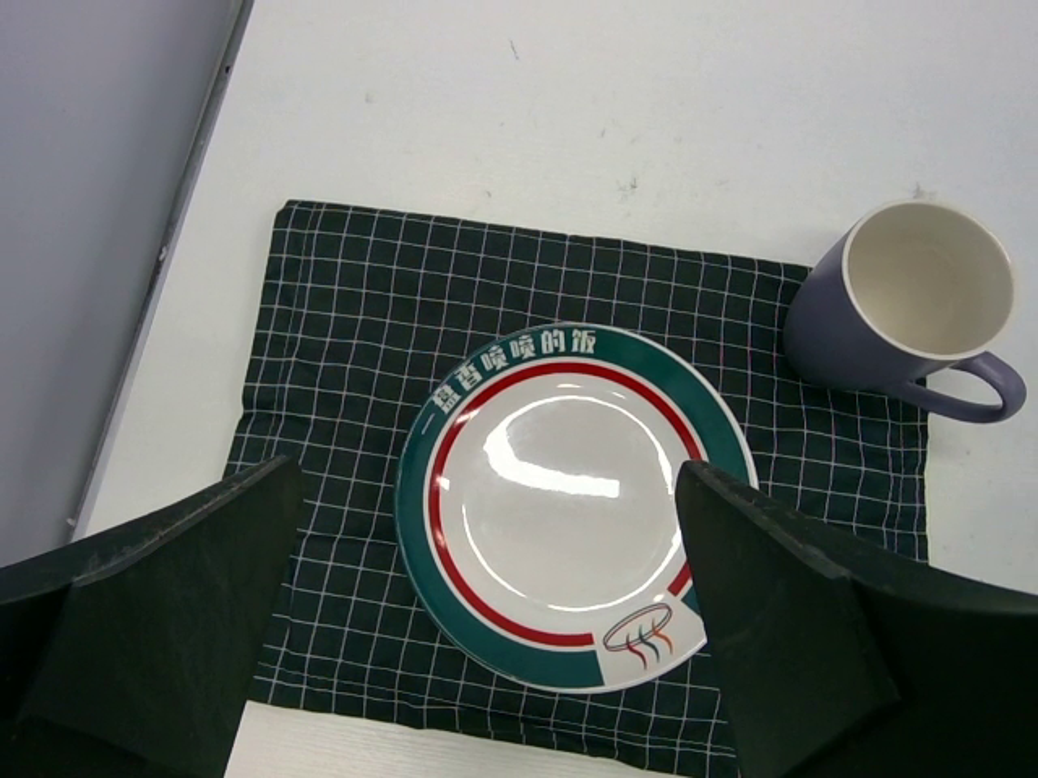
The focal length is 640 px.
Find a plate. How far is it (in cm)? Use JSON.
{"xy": [542, 457], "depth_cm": 36.2}
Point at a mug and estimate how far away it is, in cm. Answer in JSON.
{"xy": [905, 300], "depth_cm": 33.1}
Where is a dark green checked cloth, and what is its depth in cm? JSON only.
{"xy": [380, 299], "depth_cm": 38.3}
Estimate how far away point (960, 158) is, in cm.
41.5
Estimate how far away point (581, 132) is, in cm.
41.8
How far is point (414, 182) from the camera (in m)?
0.410
